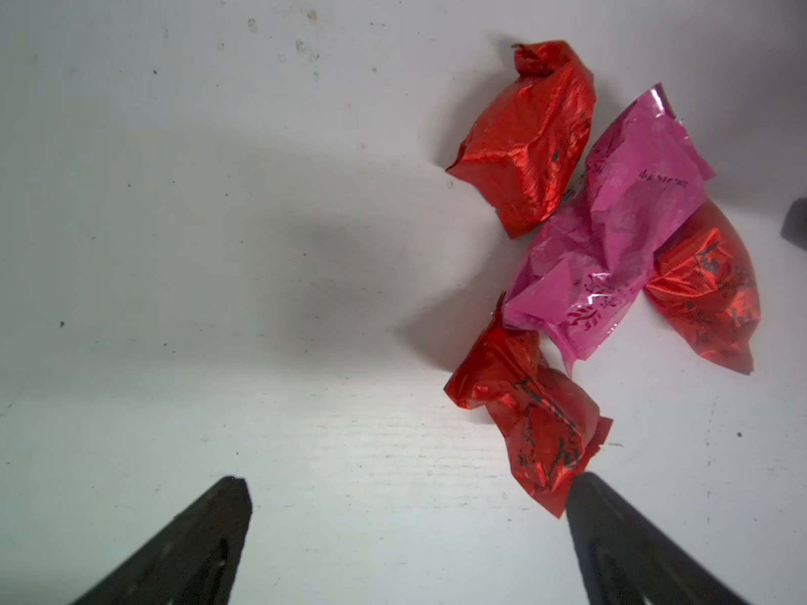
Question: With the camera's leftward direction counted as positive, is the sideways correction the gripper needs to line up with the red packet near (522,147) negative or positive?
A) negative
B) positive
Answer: A)

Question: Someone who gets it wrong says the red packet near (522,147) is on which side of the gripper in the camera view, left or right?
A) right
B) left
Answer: B)

